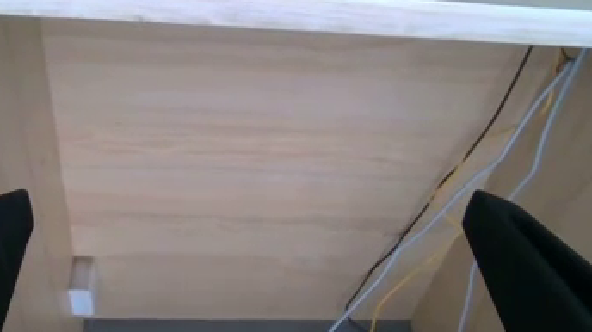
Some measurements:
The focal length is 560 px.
From the lens, point (481, 131) is about 99.3 centimetres away.
From the lens, point (73, 234) is about 99.6 centimetres away.
From the lens, point (302, 288) is about 119.7 centimetres away.
From the lens, point (377, 11) is about 24.9 centimetres away.
From the lens, point (437, 320) is about 119.6 centimetres away.
From the lens, point (233, 310) is about 121.4 centimetres away.
